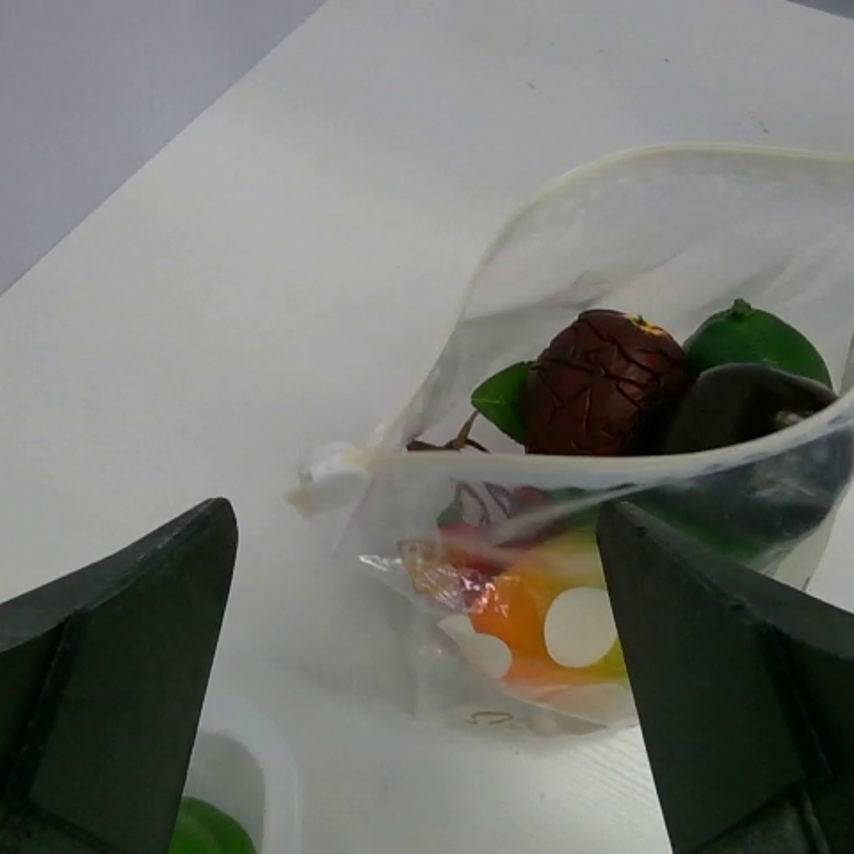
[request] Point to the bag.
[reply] <643, 285>
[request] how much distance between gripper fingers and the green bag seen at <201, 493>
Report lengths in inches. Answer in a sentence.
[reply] This photo doesn't show any green bag.
